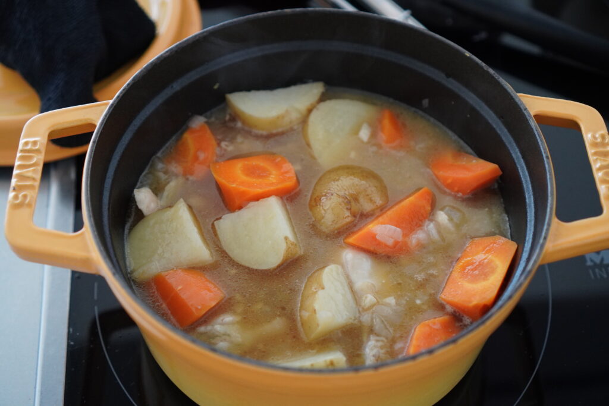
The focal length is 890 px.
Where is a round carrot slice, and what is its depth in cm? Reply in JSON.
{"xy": [254, 179], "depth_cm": 46.6}
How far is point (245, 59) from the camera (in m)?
0.486
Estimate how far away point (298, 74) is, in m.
0.508
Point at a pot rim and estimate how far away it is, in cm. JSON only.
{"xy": [176, 333], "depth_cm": 35.6}
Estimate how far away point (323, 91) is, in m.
0.513
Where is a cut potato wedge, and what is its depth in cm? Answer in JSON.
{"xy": [275, 106], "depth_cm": 49.9}
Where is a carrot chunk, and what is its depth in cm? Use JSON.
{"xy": [394, 225], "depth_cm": 45.0}
